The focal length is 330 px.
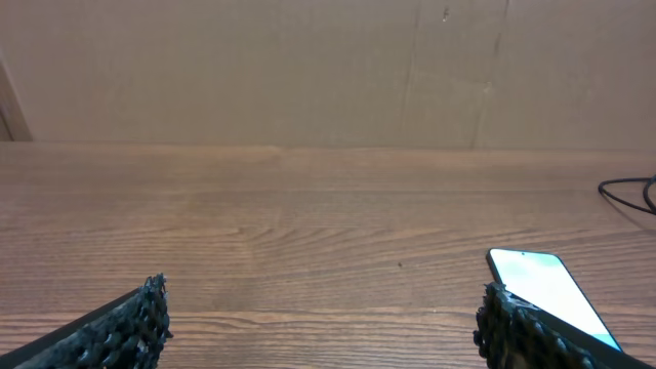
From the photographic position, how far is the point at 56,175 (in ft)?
1.594

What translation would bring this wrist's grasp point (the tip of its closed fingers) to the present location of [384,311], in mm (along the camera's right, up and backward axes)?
(51, -79, -202)

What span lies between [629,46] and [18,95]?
1016 mm

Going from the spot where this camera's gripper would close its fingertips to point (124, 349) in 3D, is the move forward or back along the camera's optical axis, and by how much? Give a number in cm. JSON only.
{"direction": "back", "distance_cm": 1.7}

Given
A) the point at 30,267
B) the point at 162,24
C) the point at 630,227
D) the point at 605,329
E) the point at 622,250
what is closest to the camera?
the point at 605,329

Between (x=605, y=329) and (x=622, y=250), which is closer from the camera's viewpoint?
(x=605, y=329)

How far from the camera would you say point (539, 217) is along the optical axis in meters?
0.431

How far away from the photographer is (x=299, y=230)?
0.393 m

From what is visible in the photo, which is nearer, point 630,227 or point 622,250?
point 622,250

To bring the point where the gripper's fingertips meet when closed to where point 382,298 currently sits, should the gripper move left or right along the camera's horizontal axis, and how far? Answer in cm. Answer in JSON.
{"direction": "right", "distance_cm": 5.1}

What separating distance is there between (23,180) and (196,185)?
0.805 ft

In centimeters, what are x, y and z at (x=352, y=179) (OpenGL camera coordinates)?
(3.5, 0.8, -50.0)

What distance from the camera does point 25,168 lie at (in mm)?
501

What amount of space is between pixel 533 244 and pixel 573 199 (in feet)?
0.508

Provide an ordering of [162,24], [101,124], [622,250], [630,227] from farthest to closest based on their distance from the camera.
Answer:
1. [101,124]
2. [162,24]
3. [630,227]
4. [622,250]

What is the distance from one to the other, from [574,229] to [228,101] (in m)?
0.535

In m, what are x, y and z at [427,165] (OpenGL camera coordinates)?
(0.164, 0.033, -0.551)

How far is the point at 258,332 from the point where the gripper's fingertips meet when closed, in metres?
0.208

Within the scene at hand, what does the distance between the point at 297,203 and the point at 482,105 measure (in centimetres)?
38.2

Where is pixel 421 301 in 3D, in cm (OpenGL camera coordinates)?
(8.6, -10.8, -30.7)

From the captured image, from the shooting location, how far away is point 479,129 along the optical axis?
1.992ft

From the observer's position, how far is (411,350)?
26.5 centimetres

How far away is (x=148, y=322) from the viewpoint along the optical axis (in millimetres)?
86

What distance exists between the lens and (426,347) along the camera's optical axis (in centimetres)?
26.7

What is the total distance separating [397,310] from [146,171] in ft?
1.374

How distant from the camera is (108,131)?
577mm

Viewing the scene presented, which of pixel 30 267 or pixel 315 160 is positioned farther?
pixel 315 160
